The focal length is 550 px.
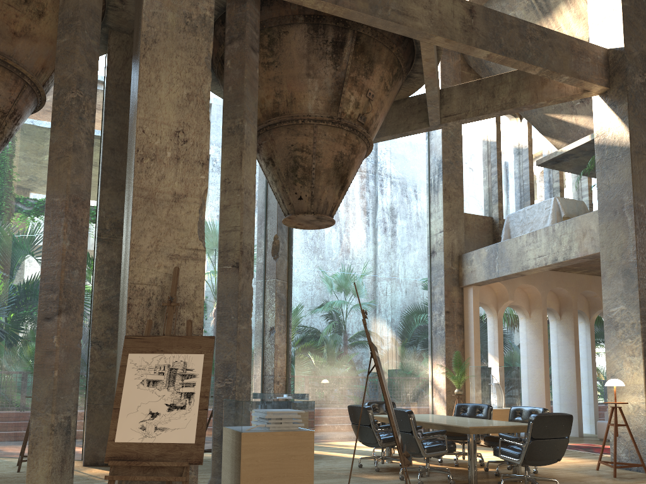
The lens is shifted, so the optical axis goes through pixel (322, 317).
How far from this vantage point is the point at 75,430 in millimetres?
5715

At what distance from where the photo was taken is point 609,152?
27.6 feet

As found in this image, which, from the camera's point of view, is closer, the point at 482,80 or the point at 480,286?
the point at 482,80

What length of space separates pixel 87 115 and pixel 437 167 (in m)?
8.45

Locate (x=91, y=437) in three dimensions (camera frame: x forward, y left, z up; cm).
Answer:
(780, 326, -170)

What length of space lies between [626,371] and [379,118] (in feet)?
17.1

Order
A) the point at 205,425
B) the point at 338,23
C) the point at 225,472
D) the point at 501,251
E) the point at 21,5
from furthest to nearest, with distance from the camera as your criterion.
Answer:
the point at 501,251
the point at 338,23
the point at 21,5
the point at 225,472
the point at 205,425

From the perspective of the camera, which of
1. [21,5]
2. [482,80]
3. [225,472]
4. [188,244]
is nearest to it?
[188,244]

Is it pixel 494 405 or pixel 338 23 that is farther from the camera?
pixel 494 405

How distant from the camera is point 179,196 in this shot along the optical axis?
4771mm

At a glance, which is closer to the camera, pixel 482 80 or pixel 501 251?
pixel 482 80

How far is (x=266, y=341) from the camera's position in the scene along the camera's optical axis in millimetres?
10792

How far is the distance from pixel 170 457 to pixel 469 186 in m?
58.6

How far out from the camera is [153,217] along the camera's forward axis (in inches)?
184

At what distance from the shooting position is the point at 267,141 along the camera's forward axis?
812cm

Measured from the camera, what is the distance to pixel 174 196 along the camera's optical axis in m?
4.76

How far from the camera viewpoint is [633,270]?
7925mm

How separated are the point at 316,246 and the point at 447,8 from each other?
43.8 metres

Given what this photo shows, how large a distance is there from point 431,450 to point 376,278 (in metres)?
48.3

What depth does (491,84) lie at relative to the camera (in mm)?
9306

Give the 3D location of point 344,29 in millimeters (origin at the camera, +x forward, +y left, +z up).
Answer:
(7494, -286, 3883)

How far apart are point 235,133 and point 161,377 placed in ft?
12.0

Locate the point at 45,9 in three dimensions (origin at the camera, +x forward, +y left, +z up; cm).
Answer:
(661, 331, 367)
